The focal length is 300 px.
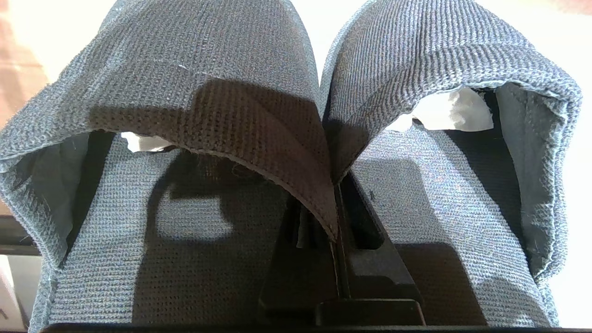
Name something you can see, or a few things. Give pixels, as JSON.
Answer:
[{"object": "slippers", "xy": [296, 115]}]

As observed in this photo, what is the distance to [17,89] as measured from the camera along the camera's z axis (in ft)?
1.548

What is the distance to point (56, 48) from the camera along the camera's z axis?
45.2cm

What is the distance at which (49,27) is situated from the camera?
44.3cm

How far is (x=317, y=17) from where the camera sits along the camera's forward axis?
16.76 inches

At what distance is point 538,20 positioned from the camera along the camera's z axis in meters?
0.433

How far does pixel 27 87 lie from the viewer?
0.469 meters
